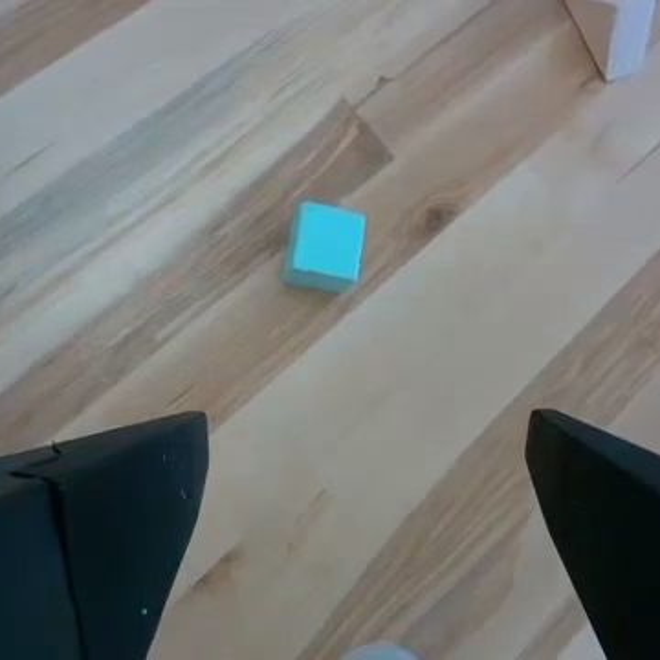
Input: I want to know how far the pale tan arch-shaped wooden block is from the camera.
A) 0.323 m
B) 0.860 m
C) 0.527 m
Output: A)
Input: From this photo, how wide is the teal cube near 327,248?
A) 0.127 m
B) 0.015 m
C) 0.031 m
D) 0.063 m
Output: C)
Input: Report the depth value at the teal cube near 327,248.
A) 0.361 m
B) 0.257 m
Output: B)
Input: Give an estimate of the distance between the teal cube near 327,248 and the pale tan arch-shaped wooden block near 624,37.
A) 0.218 m
B) 0.120 m
Output: A)
